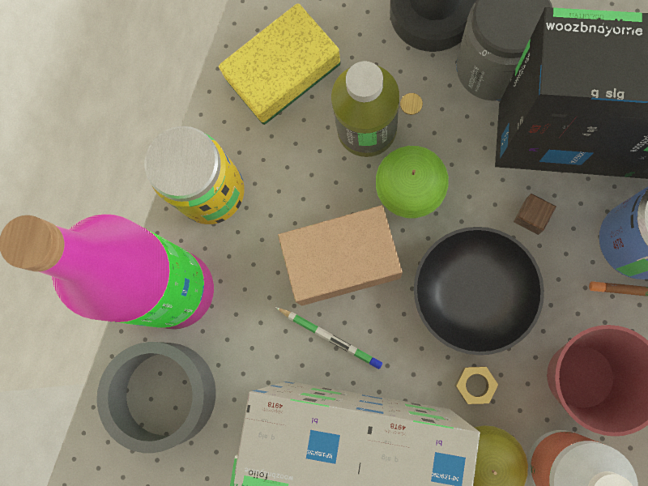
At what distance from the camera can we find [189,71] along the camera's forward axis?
1.41 m

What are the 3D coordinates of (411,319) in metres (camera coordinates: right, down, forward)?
(0.082, 0.072, 0.678)

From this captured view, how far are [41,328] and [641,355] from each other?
2.947 ft

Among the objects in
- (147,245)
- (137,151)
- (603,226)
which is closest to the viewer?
(147,245)

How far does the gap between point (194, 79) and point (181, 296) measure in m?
0.95

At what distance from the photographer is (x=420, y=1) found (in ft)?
2.16

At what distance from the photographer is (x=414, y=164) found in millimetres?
638

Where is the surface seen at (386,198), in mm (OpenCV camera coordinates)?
(56, -40, 651)

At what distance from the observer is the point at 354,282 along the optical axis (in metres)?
0.63

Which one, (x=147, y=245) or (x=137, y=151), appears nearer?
(x=147, y=245)

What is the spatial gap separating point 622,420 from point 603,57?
0.29m

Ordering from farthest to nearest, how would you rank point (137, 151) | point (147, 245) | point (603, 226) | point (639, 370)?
point (137, 151) → point (603, 226) → point (639, 370) → point (147, 245)

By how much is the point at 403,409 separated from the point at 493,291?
0.568 feet

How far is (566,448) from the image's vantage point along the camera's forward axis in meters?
0.57

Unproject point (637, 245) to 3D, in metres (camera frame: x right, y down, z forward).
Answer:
(0.253, 0.002, 0.585)

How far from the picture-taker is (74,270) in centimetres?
44.4

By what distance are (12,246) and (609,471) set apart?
17.03 inches

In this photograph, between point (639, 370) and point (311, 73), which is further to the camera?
point (311, 73)

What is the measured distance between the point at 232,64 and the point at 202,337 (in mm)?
262

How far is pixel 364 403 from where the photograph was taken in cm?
54.6

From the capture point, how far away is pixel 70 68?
0.99m

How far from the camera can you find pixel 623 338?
595mm
